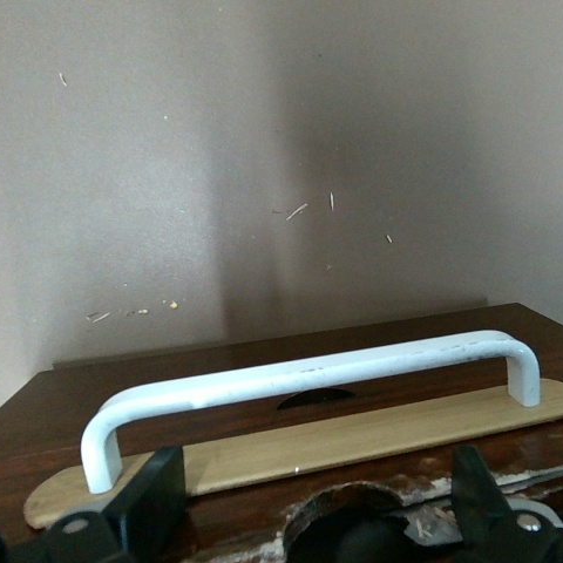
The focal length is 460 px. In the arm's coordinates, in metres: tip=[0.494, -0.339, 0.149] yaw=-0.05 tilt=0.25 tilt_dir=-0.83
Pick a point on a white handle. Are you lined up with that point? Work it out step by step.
White handle: pixel (223, 387)
Spot straight below the gripper: (317, 458)
Gap right in the picture ≈ -0.031 m
Gap up in the picture ≈ 0.033 m
Picture right, in the arm's axes = (cos(yaw), sin(yaw)) = (cos(-0.05), sin(-0.05)) = (0.999, -0.050)
Picture up, in the arm's axes = (-sin(yaw), cos(yaw)) = (0.050, 0.999)
Move = gap right * picture right + gap up * picture up = -0.031 * (0.999, -0.050) + 0.033 * (0.050, 0.999) = (-0.029, 0.035) m
Goal = tip + move = (0.494, -0.339) + (-0.029, 0.035) = (0.465, -0.304) m
Distance to move = sqrt((-0.029)^2 + 0.035^2) = 0.045 m
Lined up (within 0.02 m)? 0.045 >= 0.02, so no
